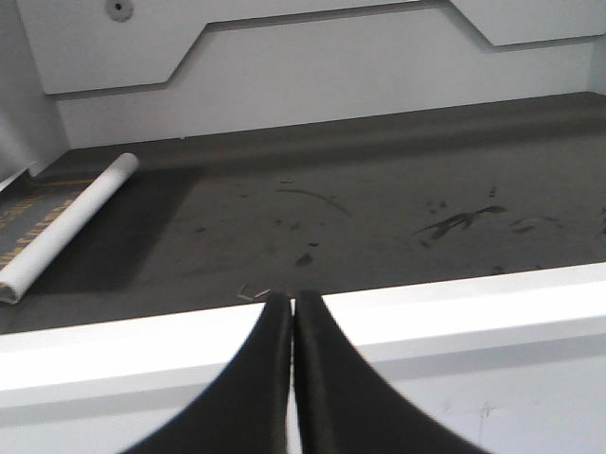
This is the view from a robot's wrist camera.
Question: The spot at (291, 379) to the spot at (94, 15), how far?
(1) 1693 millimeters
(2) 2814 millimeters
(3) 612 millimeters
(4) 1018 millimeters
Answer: 4

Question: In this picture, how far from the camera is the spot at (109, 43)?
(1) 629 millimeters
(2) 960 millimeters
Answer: 2

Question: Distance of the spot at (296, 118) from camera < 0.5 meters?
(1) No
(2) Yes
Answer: 1

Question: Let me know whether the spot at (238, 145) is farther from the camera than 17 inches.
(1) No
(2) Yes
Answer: 2

